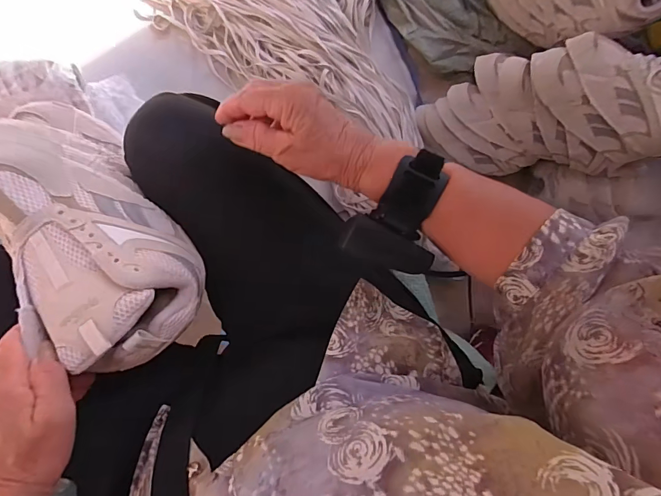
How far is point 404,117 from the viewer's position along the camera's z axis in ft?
2.440

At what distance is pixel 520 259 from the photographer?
261mm

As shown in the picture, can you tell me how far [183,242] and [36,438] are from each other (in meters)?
0.164

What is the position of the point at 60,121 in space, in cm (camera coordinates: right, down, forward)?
(-29.5, -13.8, 42.9)

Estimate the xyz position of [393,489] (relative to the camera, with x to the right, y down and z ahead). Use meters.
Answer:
(0.030, 0.114, 0.183)

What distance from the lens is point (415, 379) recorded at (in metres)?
0.286

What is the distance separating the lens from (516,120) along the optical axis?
2.133ft

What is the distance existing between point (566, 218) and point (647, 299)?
0.219 ft

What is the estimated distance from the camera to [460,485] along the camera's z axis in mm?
177

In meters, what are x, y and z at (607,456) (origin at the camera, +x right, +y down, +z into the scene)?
(0.130, 0.097, 0.182)

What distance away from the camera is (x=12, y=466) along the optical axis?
237 mm

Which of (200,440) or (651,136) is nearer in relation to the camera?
(200,440)

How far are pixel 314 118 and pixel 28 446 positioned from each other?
0.276m

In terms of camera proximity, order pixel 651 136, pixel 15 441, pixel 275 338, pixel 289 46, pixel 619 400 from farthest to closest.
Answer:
pixel 289 46 → pixel 651 136 → pixel 275 338 → pixel 15 441 → pixel 619 400

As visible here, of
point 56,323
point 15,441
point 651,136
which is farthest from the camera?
point 651,136

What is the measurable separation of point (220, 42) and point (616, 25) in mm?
673

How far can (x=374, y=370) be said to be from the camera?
0.290 metres

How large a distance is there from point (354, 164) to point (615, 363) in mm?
197

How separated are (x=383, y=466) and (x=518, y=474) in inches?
2.39

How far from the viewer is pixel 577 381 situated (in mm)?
212

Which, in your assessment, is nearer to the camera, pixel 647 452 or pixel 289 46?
pixel 647 452

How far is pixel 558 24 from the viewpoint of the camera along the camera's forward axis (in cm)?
71.3

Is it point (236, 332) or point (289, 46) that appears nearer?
point (236, 332)
